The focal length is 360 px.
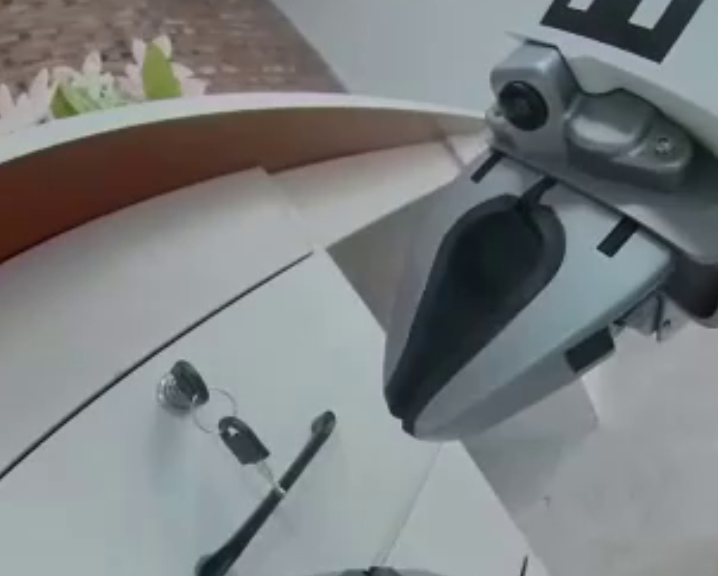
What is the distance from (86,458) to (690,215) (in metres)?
0.23

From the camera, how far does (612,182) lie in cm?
10.0

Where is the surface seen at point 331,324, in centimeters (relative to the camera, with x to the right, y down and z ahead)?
(-2.0, 2.6, 26.1)

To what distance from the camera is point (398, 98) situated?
5.867 feet

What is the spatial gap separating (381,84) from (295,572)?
2.03 m

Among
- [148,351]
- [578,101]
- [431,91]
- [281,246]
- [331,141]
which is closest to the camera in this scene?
[578,101]

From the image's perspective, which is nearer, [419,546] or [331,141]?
[419,546]

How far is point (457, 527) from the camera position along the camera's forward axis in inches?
9.58

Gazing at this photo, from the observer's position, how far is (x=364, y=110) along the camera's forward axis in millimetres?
321

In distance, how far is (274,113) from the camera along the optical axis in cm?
22.5

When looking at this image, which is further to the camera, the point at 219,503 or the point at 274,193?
the point at 274,193

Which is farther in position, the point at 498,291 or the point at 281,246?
the point at 281,246

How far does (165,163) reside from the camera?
186 millimetres

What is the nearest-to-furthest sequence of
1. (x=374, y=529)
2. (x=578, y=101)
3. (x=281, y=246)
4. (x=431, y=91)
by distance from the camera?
(x=578, y=101) → (x=374, y=529) → (x=281, y=246) → (x=431, y=91)

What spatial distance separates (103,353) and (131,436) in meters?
0.04

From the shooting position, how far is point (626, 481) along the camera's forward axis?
53.7cm

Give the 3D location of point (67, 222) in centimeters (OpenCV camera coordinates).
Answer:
(-14.3, -4.0, 15.7)

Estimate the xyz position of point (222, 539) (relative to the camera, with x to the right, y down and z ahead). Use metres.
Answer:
(-0.069, 0.117, 0.140)

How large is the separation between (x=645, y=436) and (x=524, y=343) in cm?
81.4

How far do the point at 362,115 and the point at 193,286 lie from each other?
0.22m

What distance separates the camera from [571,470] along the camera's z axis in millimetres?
657

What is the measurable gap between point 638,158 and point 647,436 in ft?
2.68

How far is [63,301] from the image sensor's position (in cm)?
14.3
